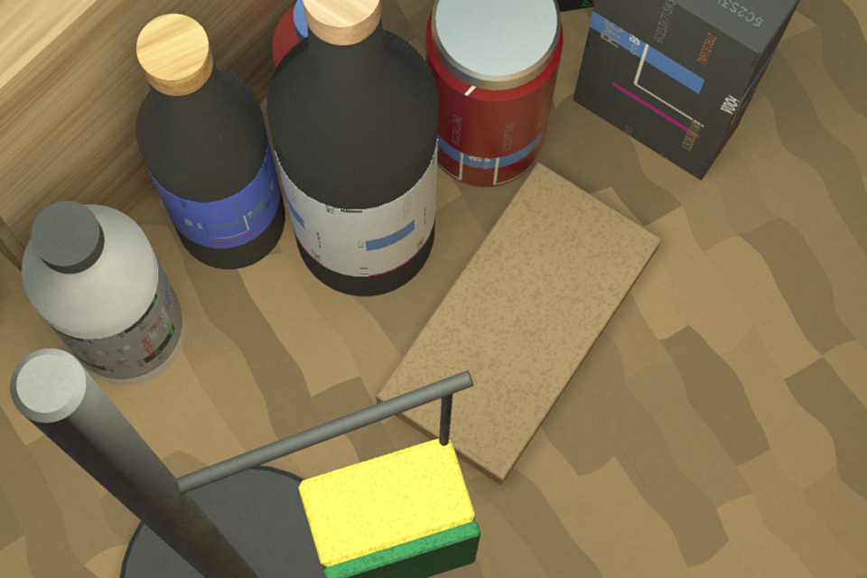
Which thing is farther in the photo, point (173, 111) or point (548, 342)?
point (548, 342)

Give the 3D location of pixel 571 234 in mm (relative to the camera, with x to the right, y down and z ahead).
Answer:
(73, -29, 925)

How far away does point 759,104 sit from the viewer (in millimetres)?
968

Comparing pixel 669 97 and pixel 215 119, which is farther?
pixel 669 97

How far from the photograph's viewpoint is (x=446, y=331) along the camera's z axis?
2.987 ft

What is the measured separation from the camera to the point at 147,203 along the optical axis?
0.940 m

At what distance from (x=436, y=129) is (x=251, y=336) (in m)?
0.204

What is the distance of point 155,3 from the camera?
76.9cm

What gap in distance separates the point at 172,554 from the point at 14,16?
0.984 ft

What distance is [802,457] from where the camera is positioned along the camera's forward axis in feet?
3.001

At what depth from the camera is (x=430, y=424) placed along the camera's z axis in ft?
2.944

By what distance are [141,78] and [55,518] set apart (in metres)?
0.243

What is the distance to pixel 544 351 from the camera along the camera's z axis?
908 millimetres

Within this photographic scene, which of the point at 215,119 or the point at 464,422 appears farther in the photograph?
the point at 464,422

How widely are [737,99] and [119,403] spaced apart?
1.171ft

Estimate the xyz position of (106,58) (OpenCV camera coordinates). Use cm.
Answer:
(-14.5, -10.2, 77.0)

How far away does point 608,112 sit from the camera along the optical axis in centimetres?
95.1
